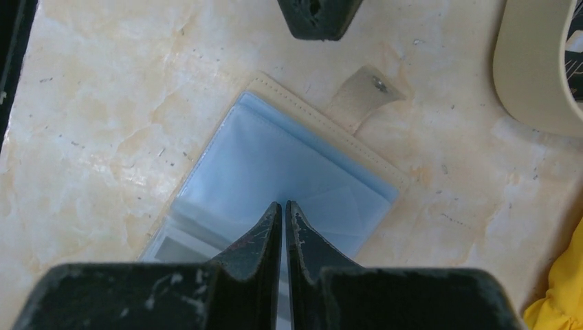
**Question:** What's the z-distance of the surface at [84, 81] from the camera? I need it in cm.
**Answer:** about 14.2 cm

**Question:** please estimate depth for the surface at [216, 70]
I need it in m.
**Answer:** about 0.148 m

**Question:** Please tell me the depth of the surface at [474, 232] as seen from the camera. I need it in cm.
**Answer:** about 17.6 cm

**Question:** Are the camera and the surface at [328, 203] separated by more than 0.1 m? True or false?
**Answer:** true

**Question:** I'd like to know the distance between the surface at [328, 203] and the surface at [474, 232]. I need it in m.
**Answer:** about 0.095 m

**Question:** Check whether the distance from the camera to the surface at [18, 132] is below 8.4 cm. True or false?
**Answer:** false

